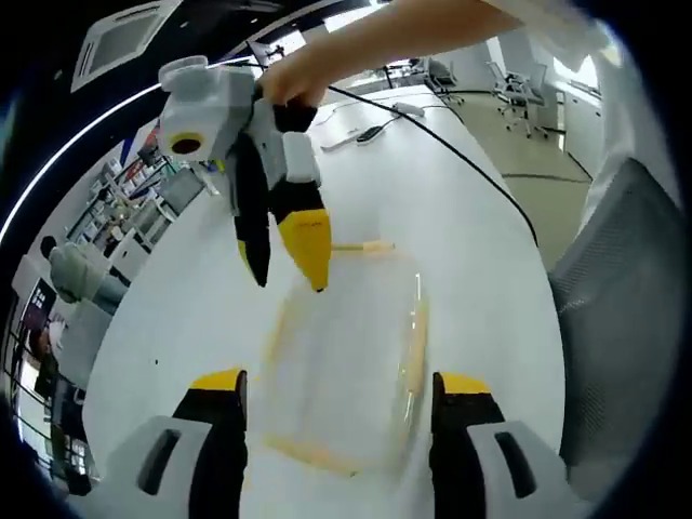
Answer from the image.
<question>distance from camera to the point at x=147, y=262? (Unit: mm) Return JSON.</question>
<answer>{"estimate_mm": 706}</answer>
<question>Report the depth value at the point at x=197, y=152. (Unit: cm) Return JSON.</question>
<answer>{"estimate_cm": 12.7}</answer>
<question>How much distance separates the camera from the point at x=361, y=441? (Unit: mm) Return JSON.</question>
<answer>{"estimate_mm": 159}</answer>
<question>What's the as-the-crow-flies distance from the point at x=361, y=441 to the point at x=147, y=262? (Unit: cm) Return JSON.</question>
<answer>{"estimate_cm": 102.1}</answer>
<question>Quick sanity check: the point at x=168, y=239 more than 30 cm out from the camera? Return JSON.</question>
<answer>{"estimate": true}</answer>
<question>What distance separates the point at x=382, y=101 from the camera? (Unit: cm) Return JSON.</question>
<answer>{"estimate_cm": 100.9}</answer>
